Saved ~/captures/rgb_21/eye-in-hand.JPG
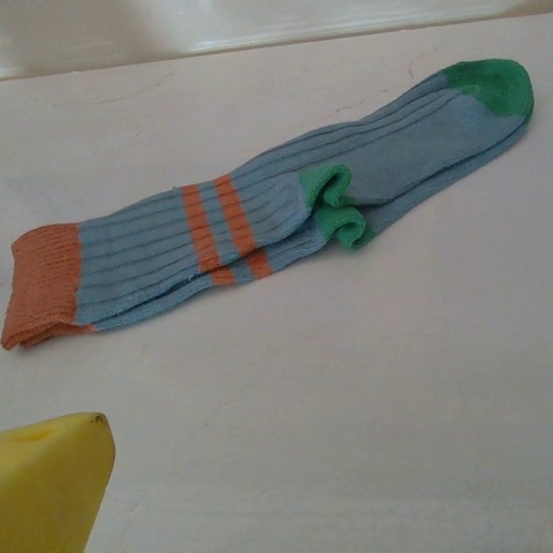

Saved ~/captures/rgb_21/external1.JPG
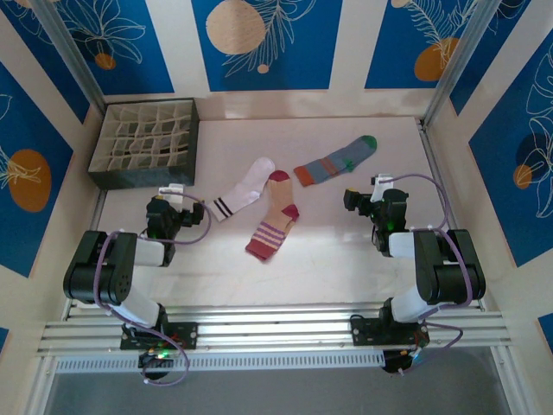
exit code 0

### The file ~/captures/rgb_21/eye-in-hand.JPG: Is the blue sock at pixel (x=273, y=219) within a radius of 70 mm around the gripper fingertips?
No

